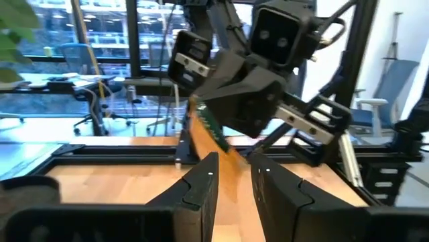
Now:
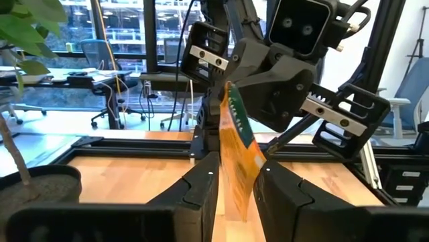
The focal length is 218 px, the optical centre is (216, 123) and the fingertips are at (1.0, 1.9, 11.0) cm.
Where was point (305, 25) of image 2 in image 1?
[281, 38]
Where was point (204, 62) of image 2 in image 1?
[188, 68]
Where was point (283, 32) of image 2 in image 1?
[260, 43]
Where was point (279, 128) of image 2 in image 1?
[253, 135]
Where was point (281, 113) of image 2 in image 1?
[254, 121]
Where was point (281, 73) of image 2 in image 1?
[254, 84]
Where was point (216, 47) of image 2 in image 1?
[200, 54]
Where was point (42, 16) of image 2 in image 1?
[14, 22]
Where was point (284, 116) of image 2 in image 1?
[257, 124]
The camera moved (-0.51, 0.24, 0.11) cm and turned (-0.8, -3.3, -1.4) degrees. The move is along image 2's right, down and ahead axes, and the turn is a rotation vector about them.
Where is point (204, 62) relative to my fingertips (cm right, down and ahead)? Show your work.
In image 1: (188, 68)
Lens distortion: small
With the camera's turn undone = (188, 68) rotated by (0.8, 3.3, 1.4) degrees = (202, 65)
Disparity in y = 65 - 62 = 3 px, too small to triangulate
Depth ≈ 23.1 cm
Right of the camera = (x - centre x) * depth / focal length = (204 - 216) * 23.1 / 218 = -1.3 cm
Down from the camera = (y - centre y) * depth / focal length = (62 - 123) * 23.1 / 218 = -6.5 cm
Offset = (right, down, depth) - fingertips = (-1.3, -6.5, 23.1) - (1.0, 1.9, 11.0) = (-2.3, -8.4, 12.1) cm
Is that point where the fingertips would close? no
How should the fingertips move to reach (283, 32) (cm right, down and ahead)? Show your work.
In image 1: (260, 43)
Lens distortion: small
With the camera's turn undone = (260, 43) rotated by (0.8, 3.3, 1.4) degrees = (276, 40)
Disparity in y = 40 - 32 = 8 px, too small to triangulate
Depth ≈ 19.6 cm
Right of the camera = (x - centre x) * depth / focal length = (283 - 216) * 19.6 / 218 = 6.0 cm
Down from the camera = (y - centre y) * depth / focal length = (32 - 123) * 19.6 / 218 = -8.2 cm
Offset = (right, down, depth) - fingertips = (6.0, -8.2, 19.6) - (1.0, 1.9, 11.0) = (5.0, -10.1, 8.6) cm
Is that point where the fingertips would close? no
